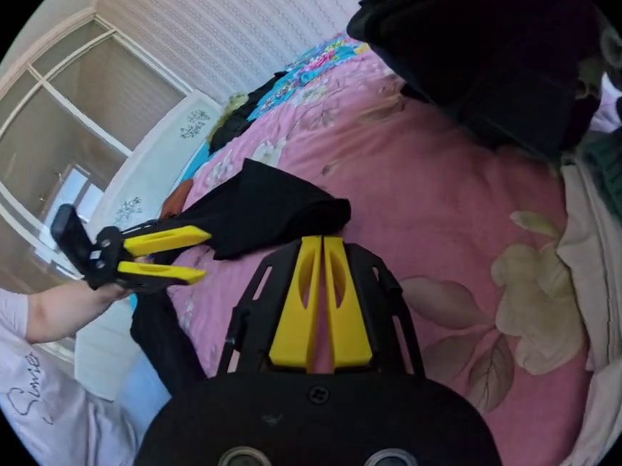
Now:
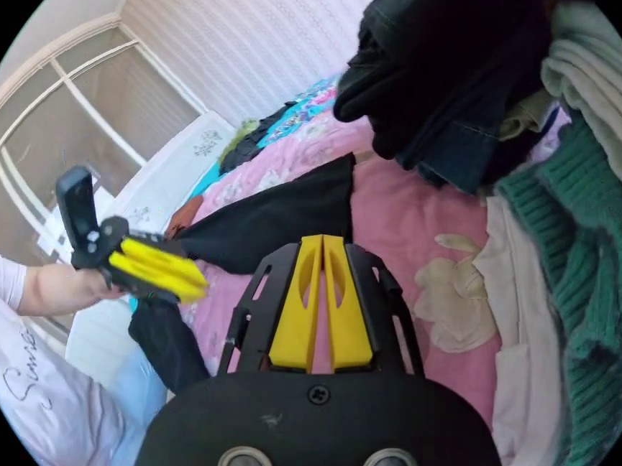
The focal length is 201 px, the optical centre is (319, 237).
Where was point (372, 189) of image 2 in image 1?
[405, 149]
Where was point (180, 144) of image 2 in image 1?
[166, 128]
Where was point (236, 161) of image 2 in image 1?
[225, 138]
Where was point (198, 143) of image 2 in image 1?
[184, 126]
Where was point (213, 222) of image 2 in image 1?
[204, 206]
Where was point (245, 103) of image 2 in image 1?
[232, 79]
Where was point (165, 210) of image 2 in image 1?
[155, 198]
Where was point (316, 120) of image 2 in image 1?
[314, 84]
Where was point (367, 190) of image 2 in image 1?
[397, 151]
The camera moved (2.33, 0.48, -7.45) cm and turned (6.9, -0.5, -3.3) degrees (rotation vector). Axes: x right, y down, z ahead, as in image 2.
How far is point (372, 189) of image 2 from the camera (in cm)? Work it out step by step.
In image 1: (405, 149)
Lens distortion: too large to triangulate
Estimated depth: about 27.7 cm
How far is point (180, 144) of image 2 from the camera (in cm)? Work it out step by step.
In image 1: (166, 128)
Lens distortion: too large to triangulate
Estimated depth: about 151.9 cm
